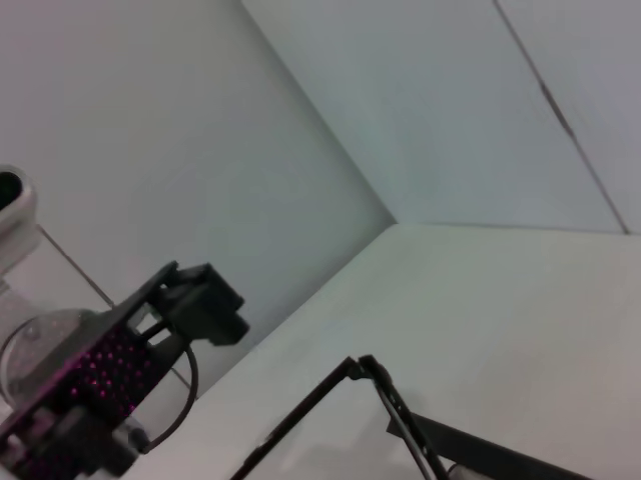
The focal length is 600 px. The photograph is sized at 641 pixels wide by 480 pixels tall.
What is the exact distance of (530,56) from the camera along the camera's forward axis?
0.466 m

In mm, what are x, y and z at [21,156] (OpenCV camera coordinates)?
(-313, -87, 627)

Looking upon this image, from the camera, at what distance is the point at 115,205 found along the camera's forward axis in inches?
26.38

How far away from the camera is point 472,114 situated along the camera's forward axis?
1.802ft

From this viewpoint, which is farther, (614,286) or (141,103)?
(141,103)

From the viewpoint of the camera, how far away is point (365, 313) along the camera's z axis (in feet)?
2.227

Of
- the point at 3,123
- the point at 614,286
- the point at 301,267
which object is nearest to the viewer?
the point at 614,286

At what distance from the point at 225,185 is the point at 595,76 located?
447mm

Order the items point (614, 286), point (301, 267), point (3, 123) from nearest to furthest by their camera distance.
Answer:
point (614, 286)
point (3, 123)
point (301, 267)

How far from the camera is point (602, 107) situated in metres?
0.450

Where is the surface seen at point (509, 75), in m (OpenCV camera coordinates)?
(0.144, -0.131, 0.482)

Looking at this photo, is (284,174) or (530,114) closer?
(530,114)

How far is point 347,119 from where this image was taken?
0.715 metres

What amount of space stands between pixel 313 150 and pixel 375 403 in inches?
15.38

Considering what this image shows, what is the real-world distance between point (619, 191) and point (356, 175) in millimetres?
405

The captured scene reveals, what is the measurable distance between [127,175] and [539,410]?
0.484 m

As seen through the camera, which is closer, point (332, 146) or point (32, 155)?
point (32, 155)

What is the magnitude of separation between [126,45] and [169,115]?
0.085 metres

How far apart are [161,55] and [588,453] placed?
0.574 metres

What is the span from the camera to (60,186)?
645 millimetres

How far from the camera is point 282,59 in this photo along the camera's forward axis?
0.760 m

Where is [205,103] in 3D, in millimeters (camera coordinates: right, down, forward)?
(-144, -164, 722)

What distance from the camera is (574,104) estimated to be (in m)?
0.469
